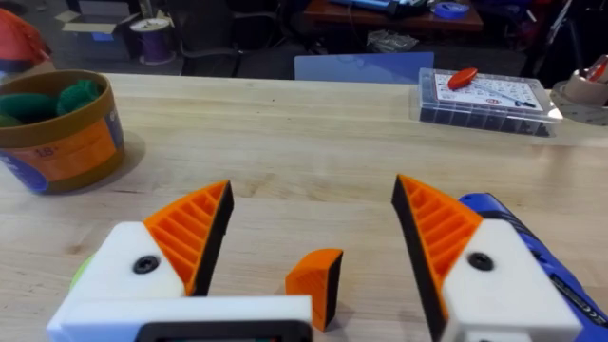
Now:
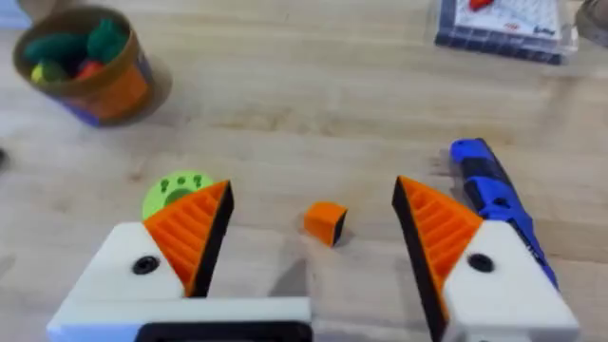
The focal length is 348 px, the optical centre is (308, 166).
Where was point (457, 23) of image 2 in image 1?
[440, 99]
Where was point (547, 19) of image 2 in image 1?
[525, 96]
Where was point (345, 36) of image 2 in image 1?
[329, 115]
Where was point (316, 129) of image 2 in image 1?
[302, 194]
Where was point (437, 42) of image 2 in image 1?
[422, 119]
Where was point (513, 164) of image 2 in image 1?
[531, 226]
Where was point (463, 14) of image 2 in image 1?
[444, 92]
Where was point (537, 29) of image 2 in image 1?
[517, 104]
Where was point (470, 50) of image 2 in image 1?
[456, 126]
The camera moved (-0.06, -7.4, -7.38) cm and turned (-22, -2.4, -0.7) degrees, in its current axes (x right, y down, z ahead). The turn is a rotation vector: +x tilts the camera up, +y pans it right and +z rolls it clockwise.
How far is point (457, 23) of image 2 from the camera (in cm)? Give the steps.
Match in image 1: (440, 99)
Lens distortion: small
Without the rotation = (440, 99) rotated by (22, 2.4, 0.7) degrees = (483, -60)
Shift in y = -60 − 23 = -83 px
Pixels from centre = -60 − 166 = -226 px
Depth = (focal length × move down − pixels from centre × move ahead) / shift = (348 × (-7.4) − (-226) × (-7.38)) / (-83) = (-2575.2 − 1667.88) / (-83) = -4243.08 / (-83) = 51.1 cm
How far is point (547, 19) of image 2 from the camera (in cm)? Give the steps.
Match in image 1: (525, 96)
Lens distortion: small
Without the rotation = (525, 96) rotated by (22, 2.4, 0.7) degrees = (589, -65)
Shift in y = -65 − 19 = -84 px
Pixels from centre = -65 − 166 = -231 px
Depth = (focal length × move down − pixels from centre × move ahead) / shift = (348 × (-7.4) − (-231) × (-7.38)) / (-84) = (-2575.2 − 1704.78) / (-84) = -4279.98 / (-84) = 51.0 cm
